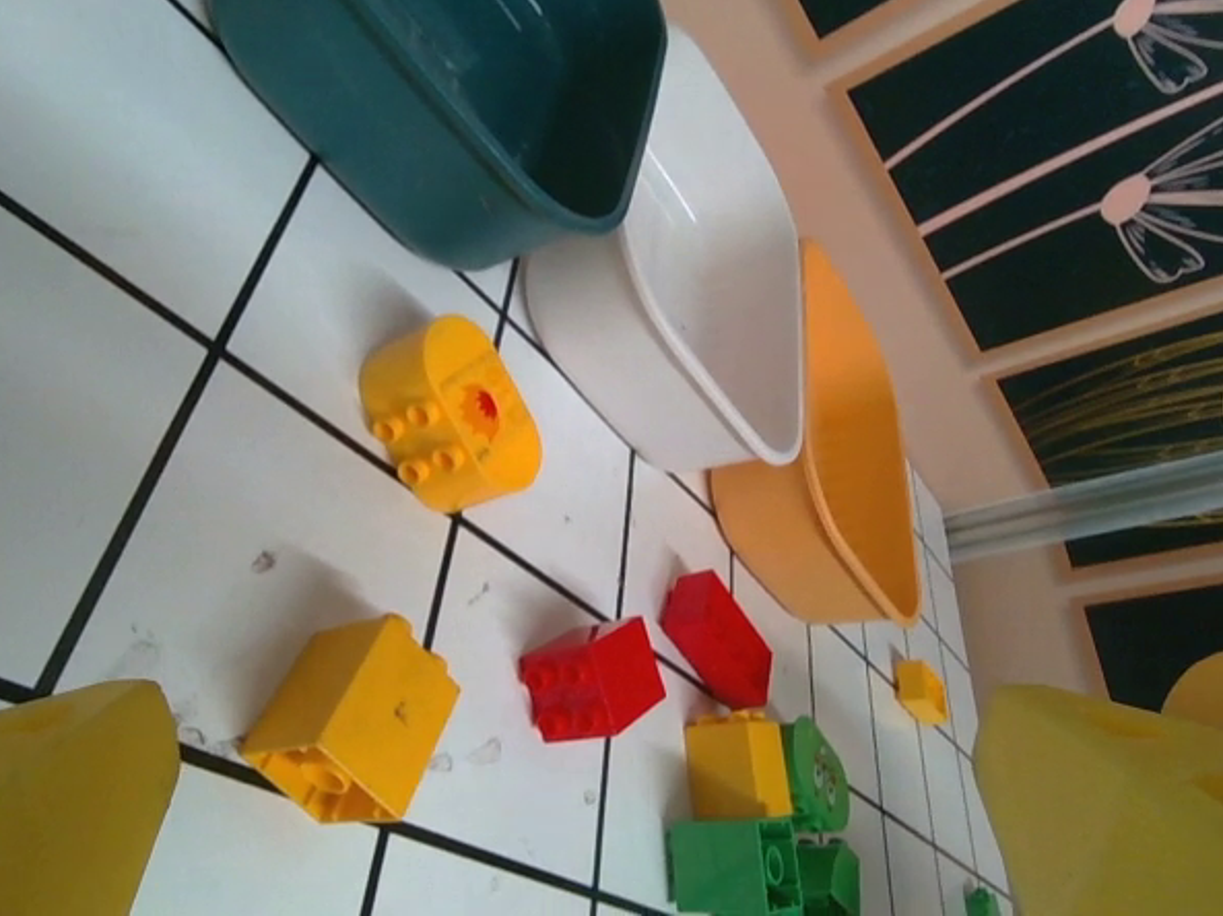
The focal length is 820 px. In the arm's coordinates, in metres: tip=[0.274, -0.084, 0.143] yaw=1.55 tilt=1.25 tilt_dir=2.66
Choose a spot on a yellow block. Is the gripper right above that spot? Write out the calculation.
Yellow block: at (351, 716)
Going straight down, the gripper lands at: (38, 802)
Error right in the picture ~ 0.050 m
Error up in the picture ~ 0.021 m
Picture right, in the arm's axes = (cos(yaw), sin(yaw)) = (cos(1.55), sin(1.55)) = (0.021, 1.000)
Picture up, in the arm's axes = (-sin(yaw), cos(yaw)) = (-1.000, 0.021)
Move = error right * picture right + error up * picture up = 0.050 * (0.021, 1.000) + 0.021 * (-1.000, 0.021) = (-0.020, 0.050) m
New position = tip + move = (0.274, -0.084) + (-0.020, 0.050) = (0.254, -0.034) m
Distance to move = sqrt((-0.020)**2 + 0.050**2) = 0.054 m
Lined up (within 0.02 m)? 0.054 >= 0.02, so no
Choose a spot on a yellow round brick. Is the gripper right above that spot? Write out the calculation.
Yellow round brick: at (448, 411)
Going straight down, the gripper lands at: (38, 802)
Error right in the picture ~ 0.070 m
Error up in the picture ~ 0.115 m
Picture right, in the arm's axes = (cos(yaw), sin(yaw)) = (cos(1.55), sin(1.55)) = (0.021, 1.000)
Picture up, in the arm's axes = (-sin(yaw), cos(yaw)) = (-1.000, 0.021)
Move = error right * picture right + error up * picture up = 0.070 * (0.021, 1.000) + 0.115 * (-1.000, 0.021) = (-0.114, 0.072) m
New position = tip + move = (0.274, -0.084) + (-0.114, 0.072) = (0.160, -0.012) m
Distance to move = sqrt((-0.114)**2 + 0.072**2) = 0.135 m
Lined up (within 0.02 m)? 0.135 >= 0.02, so no
